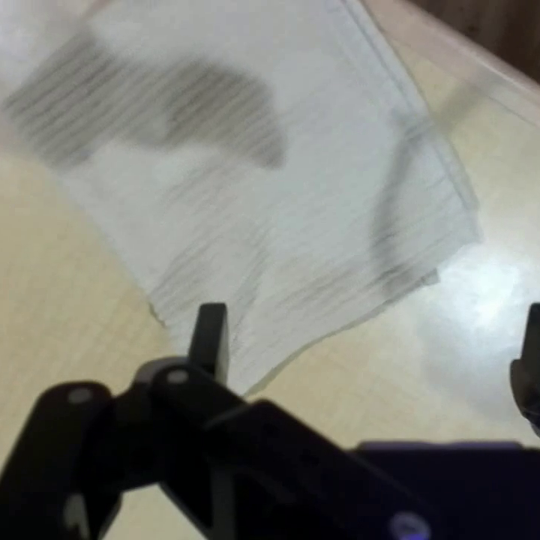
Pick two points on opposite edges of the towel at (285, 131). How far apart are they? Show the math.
Actual size ≈ 19.2 cm
Edge pixels: (118, 253), (393, 53)
Size in the image = √((393 − 118)² + (253 − 53)²) = 340 px
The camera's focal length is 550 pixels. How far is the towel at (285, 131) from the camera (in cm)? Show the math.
Depth = focal length × actual size ÷ size in the image = 550 × 19.2 ÷ 340 = 31.1 cm
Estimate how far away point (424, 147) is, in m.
0.306
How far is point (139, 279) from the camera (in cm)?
32.8
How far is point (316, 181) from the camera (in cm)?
31.2
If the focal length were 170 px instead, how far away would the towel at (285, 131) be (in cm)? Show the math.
Depth = focal length × actual size ÷ size in the image = 170 × 19.2 ÷ 340 = 9.6 cm
